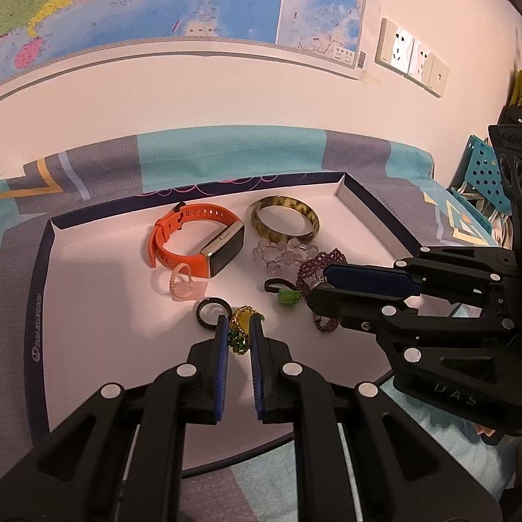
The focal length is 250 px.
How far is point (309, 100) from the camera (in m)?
0.276
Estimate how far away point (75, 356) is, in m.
0.119
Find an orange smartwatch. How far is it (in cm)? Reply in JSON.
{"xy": [220, 251], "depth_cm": 16.2}
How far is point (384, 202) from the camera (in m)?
0.271
